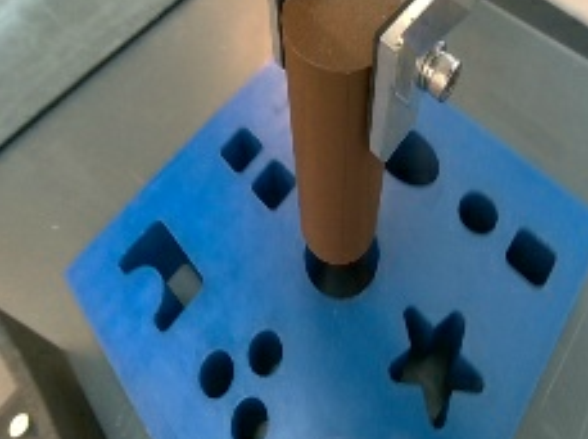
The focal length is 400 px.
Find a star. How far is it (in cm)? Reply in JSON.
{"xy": [435, 363], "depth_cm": 24.6}
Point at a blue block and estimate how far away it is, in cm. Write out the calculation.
Pixel: (481, 270)
Edges: (124, 210), (526, 397)
Span in pixels = √((526 − 124)² + (397 − 210)²) = 443 px
Physical span ≈ 24.4 cm
Distance from the camera = focal length × physical span ÷ span in pixels = 400 × 24.4 ÷ 443 = 22.0 cm
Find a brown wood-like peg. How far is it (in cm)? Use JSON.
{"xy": [332, 19], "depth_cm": 12.9}
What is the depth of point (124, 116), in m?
0.36
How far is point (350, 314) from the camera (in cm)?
21.7
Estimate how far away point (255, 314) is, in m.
0.22
